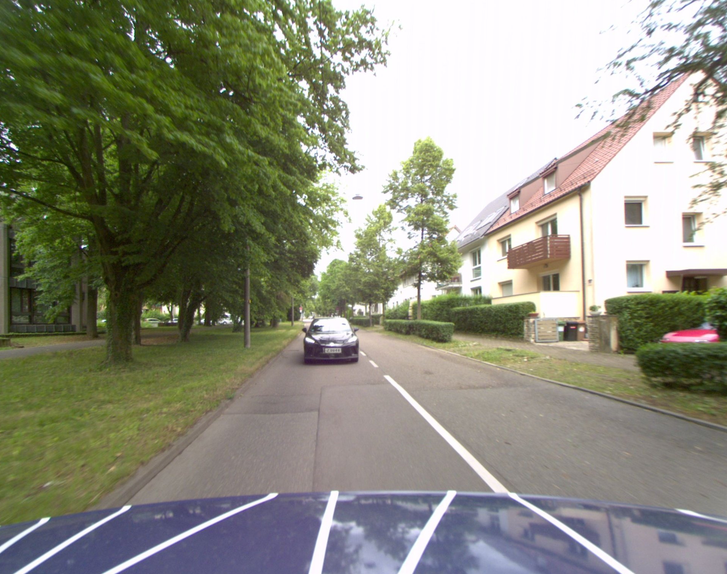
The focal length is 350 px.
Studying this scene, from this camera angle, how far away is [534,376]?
8825 mm

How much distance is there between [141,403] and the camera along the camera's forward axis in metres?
6.00

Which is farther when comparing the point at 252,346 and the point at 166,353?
the point at 252,346

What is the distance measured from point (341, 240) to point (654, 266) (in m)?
33.8

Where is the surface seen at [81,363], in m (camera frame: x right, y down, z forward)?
(-10.38, 2.77, 11.72)

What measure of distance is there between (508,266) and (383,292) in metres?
10.0

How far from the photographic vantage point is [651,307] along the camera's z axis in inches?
467

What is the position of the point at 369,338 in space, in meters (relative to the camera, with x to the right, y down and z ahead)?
(0.29, 3.47, 22.84)

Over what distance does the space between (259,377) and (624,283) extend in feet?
53.4

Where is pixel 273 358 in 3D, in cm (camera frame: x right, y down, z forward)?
(-334, 262, 1226)

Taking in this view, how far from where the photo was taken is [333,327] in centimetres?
1398

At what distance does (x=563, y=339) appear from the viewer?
1604 cm

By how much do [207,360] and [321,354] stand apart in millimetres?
4835

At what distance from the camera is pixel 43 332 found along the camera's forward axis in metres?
22.3

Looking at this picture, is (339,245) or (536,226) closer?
(536,226)

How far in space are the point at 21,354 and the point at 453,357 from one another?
17496 millimetres

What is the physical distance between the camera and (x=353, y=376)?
9104 mm

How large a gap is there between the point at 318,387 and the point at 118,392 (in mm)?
4397

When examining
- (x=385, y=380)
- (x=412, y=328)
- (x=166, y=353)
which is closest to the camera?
(x=385, y=380)

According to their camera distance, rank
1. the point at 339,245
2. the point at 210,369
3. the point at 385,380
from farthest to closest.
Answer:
the point at 339,245 > the point at 210,369 > the point at 385,380

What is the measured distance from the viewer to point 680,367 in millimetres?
5907

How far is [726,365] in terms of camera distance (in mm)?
5328

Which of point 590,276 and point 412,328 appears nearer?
point 590,276
